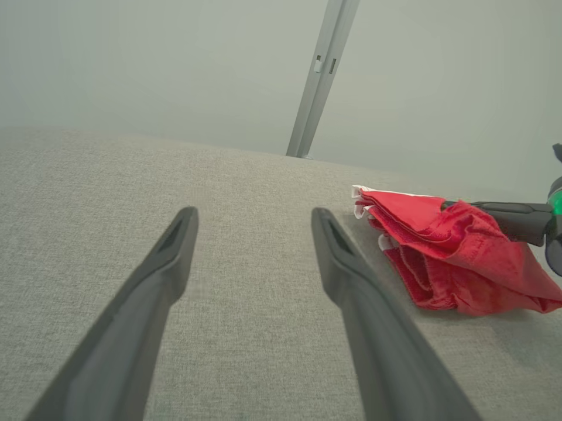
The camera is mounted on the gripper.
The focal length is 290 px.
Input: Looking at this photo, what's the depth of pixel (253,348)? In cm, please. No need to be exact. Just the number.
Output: 20
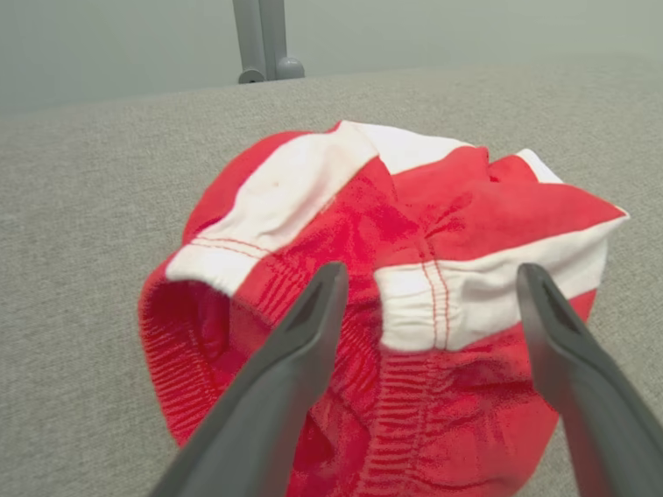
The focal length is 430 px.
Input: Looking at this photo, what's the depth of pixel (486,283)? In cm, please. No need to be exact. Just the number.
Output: 11
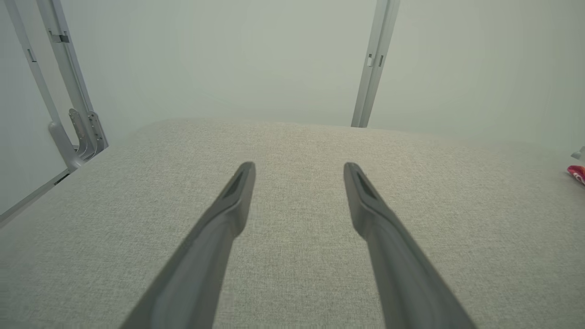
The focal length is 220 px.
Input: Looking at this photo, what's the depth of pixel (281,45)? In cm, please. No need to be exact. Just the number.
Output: 71
